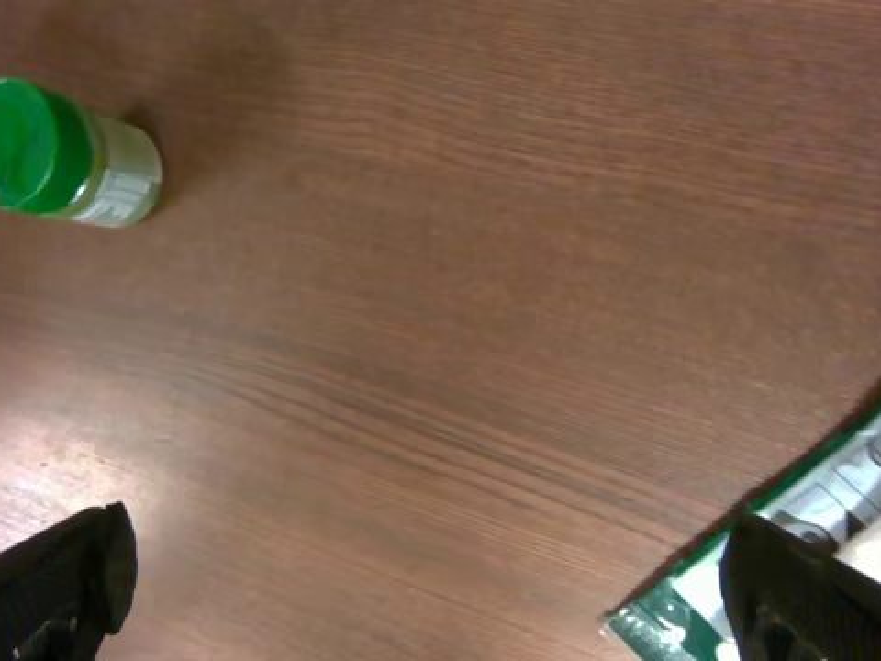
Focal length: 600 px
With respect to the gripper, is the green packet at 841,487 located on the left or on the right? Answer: Right.
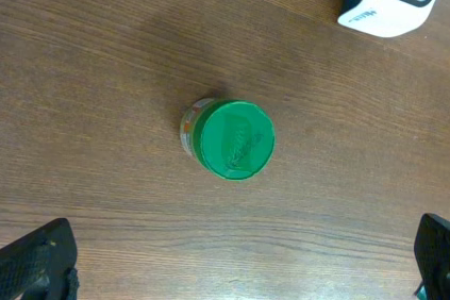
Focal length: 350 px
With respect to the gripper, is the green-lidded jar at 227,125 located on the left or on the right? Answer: Left.
